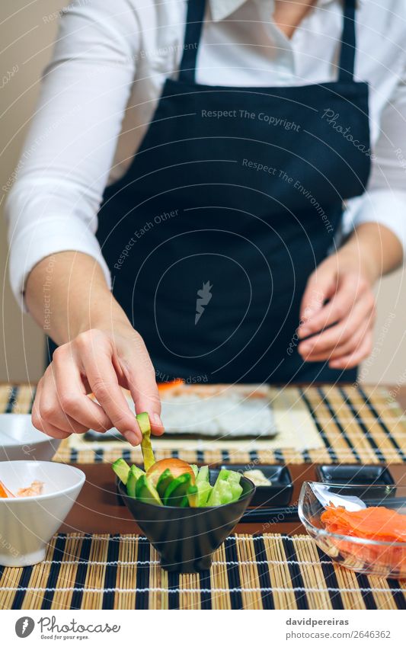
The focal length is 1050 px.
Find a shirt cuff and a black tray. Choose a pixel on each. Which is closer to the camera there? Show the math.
Shirt cuff: at (50, 246), depth ≈ 118.9 cm
Black tray: at (266, 491), depth ≈ 105.9 cm
Compare the depths: 105.9 < 118.9
Answer: black tray
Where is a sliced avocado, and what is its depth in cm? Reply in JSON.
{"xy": [145, 440], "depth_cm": 97.9}
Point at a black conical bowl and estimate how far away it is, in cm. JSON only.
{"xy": [187, 528], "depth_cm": 90.8}
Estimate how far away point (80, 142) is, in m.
1.289
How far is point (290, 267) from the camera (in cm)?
153.4
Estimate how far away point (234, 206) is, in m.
1.460
